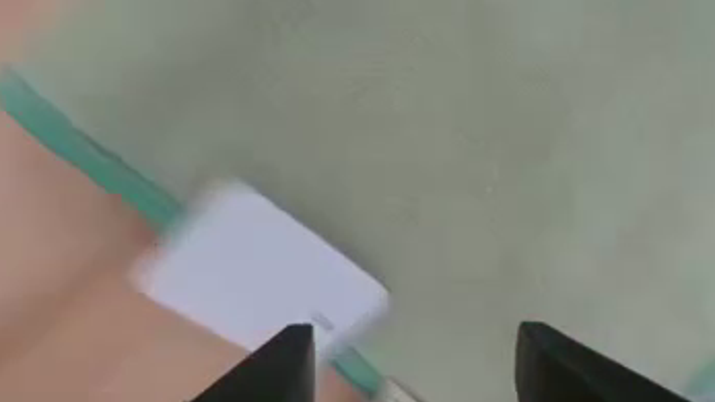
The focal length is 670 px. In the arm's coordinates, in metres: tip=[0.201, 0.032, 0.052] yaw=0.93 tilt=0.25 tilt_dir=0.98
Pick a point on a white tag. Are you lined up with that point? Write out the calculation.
White tag: pixel (244, 273)
Going straight down, the gripper lands at: (349, 252)
Gap right in the picture: about -0.025 m
Gap up in the picture: about -0.002 m
Picture right, in the arm's axes = (cos(yaw), sin(yaw)) = (cos(0.93), sin(0.93)) = (0.598, 0.802)
Picture up, in the arm's axes = (-sin(yaw), cos(yaw)) = (-0.802, 0.598)
Move = gap right * picture right + gap up * picture up = -0.025 * (0.598, 0.802) + (-0.002) * (-0.802, 0.598) = (-0.013, -0.021) m
Target = tip + move = (0.201, 0.032) + (-0.013, -0.021) = (0.188, 0.011) m
Distance to move = sqrt((-0.013)^2 + (-0.021)^2) = 0.025 m
Lined up (within 0.02 m)? 0.025 >= 0.02, so no
